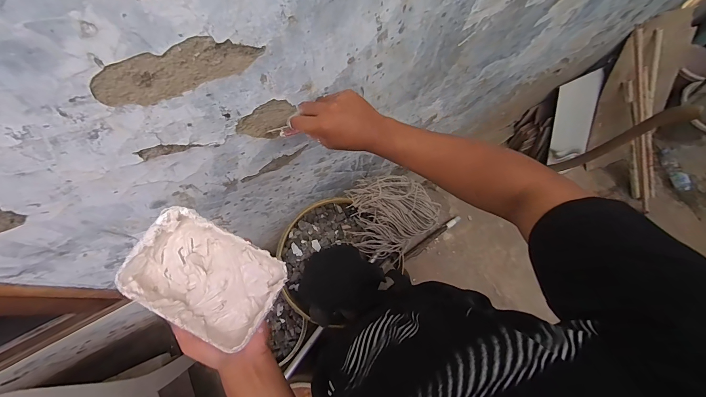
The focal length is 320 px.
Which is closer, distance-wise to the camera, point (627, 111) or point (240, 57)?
point (240, 57)

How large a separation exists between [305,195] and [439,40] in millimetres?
515

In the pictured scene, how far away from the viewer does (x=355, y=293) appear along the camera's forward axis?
0.678 meters

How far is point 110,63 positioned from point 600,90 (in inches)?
76.59

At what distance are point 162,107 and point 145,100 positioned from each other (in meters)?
0.022

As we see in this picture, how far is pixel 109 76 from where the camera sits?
312 millimetres

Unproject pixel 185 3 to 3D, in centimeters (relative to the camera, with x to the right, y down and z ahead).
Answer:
(-15.5, -17.9, 29.0)

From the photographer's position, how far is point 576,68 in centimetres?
127.6

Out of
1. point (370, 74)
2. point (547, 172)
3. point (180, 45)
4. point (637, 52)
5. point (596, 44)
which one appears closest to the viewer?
point (180, 45)

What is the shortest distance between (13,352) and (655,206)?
2828 millimetres

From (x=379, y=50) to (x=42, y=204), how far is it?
0.517 m

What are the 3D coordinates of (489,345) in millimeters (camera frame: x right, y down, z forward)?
(119, 128, 275)

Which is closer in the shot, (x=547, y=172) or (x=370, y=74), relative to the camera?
(x=547, y=172)

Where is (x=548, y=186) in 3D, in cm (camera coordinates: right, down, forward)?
(21.7, -1.3, 35.0)

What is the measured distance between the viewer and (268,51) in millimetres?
389

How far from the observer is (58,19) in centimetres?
25.0

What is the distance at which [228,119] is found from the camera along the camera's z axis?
452mm

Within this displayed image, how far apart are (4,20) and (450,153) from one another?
434 millimetres

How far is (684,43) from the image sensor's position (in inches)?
59.19

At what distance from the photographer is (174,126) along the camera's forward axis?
41.2cm

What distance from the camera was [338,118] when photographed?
0.444m

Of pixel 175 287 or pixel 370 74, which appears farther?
pixel 370 74

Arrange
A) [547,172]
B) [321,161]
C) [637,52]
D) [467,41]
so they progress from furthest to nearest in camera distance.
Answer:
[637,52], [321,161], [467,41], [547,172]
